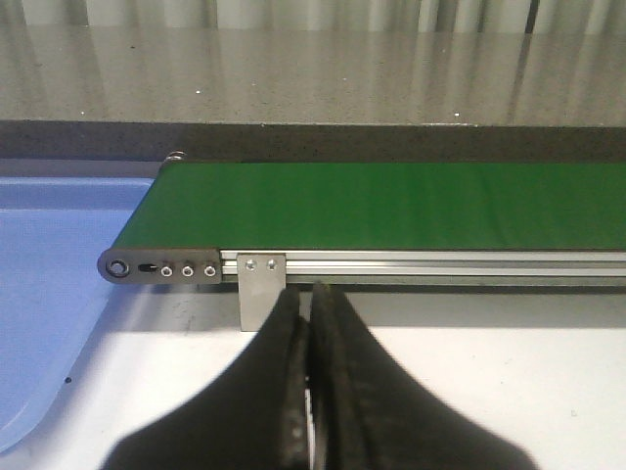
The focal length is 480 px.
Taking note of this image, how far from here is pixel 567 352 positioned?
0.343 m

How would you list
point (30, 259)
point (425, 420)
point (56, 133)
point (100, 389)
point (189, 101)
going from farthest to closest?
1. point (189, 101)
2. point (56, 133)
3. point (30, 259)
4. point (100, 389)
5. point (425, 420)

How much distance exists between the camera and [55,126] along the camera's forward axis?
48.8cm

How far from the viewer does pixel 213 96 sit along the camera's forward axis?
1.878 feet

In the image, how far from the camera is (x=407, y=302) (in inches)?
15.32

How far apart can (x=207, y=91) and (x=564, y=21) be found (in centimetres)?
87.7

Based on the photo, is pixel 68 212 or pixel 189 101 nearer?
pixel 68 212

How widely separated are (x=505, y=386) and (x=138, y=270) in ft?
0.838

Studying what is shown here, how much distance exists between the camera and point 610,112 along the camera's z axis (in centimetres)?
54.0

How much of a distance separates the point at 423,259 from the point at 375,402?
274 mm

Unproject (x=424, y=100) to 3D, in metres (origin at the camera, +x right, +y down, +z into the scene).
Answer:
(0.132, -0.135, 0.574)

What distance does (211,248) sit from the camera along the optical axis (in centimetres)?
32.6

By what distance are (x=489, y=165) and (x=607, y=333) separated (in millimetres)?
173

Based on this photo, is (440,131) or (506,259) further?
(440,131)

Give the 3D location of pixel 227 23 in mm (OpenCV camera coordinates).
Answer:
(-187, -410, 1045)

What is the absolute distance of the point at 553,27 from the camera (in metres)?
1.074

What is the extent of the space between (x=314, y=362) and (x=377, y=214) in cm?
27.4

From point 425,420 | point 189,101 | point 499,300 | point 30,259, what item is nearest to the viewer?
point 425,420

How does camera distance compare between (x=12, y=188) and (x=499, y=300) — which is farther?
(x=12, y=188)

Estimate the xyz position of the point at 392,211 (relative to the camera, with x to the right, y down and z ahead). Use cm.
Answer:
(6.2, -0.1, 37.8)

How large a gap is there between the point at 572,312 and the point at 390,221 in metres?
0.163

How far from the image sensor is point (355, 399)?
0.071m

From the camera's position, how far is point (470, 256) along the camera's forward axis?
13.08 inches
